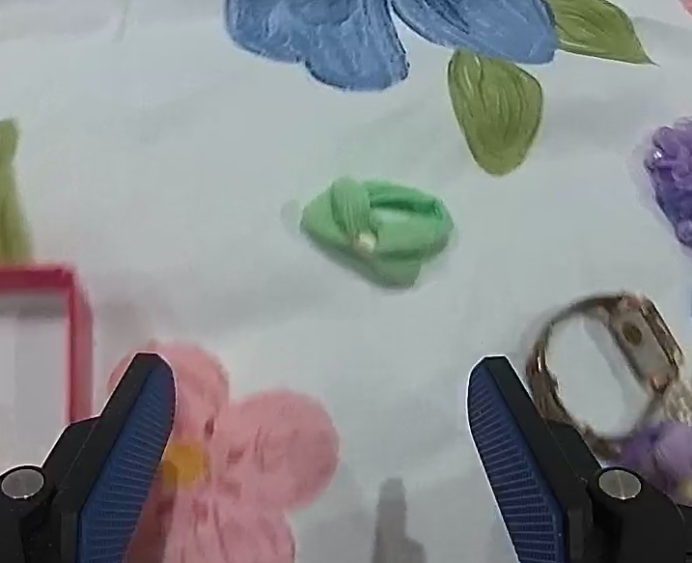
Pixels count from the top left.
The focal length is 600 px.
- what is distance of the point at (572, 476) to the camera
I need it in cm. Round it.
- Depth: 8 centimeters.
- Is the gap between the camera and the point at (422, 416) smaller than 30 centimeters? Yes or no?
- Yes
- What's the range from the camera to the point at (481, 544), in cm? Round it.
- 18 centimeters.
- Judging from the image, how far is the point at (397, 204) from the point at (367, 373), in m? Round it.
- About 0.06 meters.
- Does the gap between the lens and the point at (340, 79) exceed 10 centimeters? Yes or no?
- Yes
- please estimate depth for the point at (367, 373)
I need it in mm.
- Around 196 millimeters.
